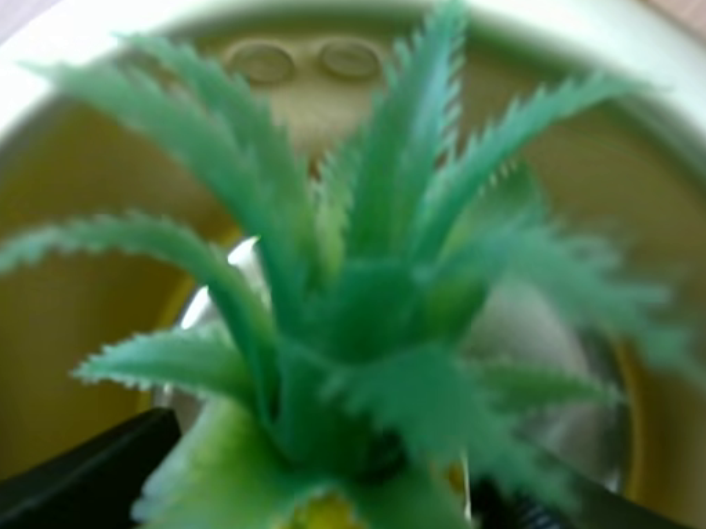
Query: Please report the distance between the lens and pixel (32, 485). (Unit: cm) Answer in a sentence.
Result: In camera coordinates, pixel (32, 485) has a depth of 7.7 cm.
Query: Guess how far pixel (142, 457) is from the lens. (Unit: cm) Answer in a sentence.
Result: Looking through the camera, pixel (142, 457) is about 9.9 cm away.
Query: Estimate how far pixel (567, 507) lies from pixel (142, 457) in the physical scene. (Unit: cm) Answer in a sentence.
Result: The real-world distance between pixel (142, 457) and pixel (567, 507) is approximately 7.4 cm.
Query: I need the depth offset of pixel (126, 507) relative to pixel (567, 507), please. (Unit: cm) Answer in a sentence.
Result: Depth-wise, pixel (126, 507) exceeds pixel (567, 507) by 2.1 cm.
Query: Distance, pixel (126, 507) to pixel (32, 485), in cm? Answer in a sentence.
Result: The actual distance between pixel (126, 507) and pixel (32, 485) is close to 2.0 cm.
